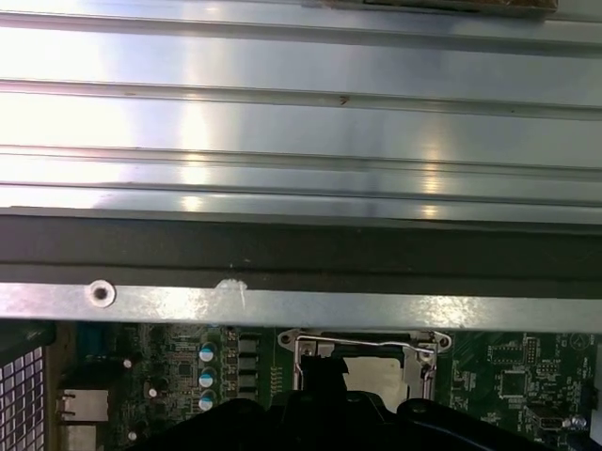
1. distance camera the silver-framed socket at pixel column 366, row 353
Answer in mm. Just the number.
217
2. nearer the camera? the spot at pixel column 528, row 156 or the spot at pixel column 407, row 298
spot at pixel column 407, row 298
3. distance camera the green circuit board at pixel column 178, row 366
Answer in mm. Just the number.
220
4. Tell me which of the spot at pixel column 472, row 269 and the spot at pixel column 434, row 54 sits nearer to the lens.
spot at pixel column 472, row 269
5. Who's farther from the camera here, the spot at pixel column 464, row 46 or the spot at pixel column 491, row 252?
spot at pixel column 464, row 46
